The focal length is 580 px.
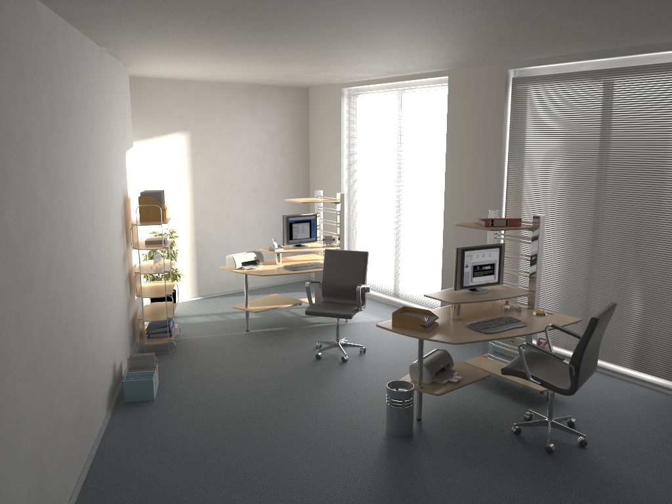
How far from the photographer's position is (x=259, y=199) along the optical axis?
864 centimetres

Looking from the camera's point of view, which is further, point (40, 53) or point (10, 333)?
point (40, 53)

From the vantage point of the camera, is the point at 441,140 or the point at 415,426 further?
the point at 441,140

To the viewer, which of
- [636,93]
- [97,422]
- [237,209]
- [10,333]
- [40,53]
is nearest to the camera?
[10,333]

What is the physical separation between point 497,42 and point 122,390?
4.42 meters

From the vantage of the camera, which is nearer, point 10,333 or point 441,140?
point 10,333

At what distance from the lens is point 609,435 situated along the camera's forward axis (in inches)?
174

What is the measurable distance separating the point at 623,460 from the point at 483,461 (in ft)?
3.20

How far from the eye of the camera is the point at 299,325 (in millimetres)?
7039

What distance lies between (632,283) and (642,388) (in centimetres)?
95

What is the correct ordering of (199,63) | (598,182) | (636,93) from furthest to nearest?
(199,63)
(598,182)
(636,93)

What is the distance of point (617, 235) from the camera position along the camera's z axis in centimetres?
542

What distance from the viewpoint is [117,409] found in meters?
4.85

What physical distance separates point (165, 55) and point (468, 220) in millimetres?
3683

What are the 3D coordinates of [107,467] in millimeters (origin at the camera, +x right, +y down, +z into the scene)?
(-1568, 1478, 3990)

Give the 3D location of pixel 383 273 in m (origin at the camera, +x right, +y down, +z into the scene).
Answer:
(0.68, 0.31, 8.28)

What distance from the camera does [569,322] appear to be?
4774 millimetres

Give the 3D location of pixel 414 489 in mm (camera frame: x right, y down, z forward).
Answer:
(503, 1525, 3731)

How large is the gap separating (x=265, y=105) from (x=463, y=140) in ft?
10.5

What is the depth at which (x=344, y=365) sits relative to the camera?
5.79 m

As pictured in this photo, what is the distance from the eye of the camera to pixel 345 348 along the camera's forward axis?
6261 mm

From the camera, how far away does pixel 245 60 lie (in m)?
5.85

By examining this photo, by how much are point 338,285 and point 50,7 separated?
3684 mm
